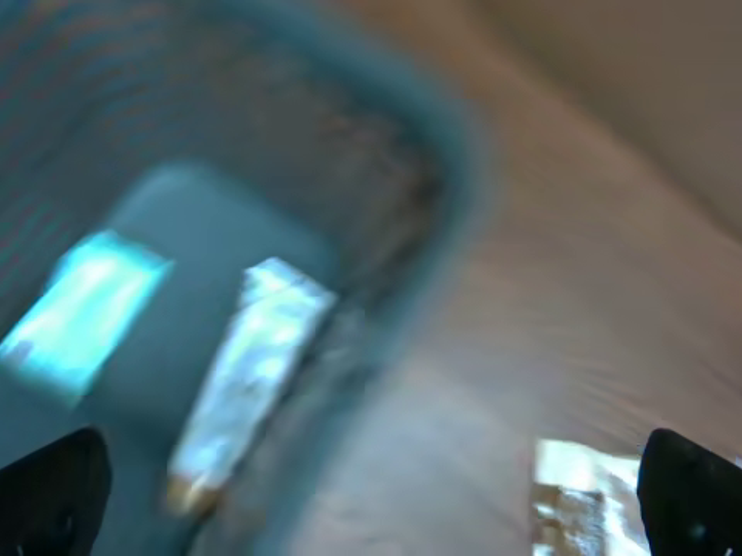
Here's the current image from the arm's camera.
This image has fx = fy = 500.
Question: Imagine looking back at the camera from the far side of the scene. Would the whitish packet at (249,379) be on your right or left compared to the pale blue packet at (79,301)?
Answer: left

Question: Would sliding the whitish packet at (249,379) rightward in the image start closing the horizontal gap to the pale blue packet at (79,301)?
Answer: no

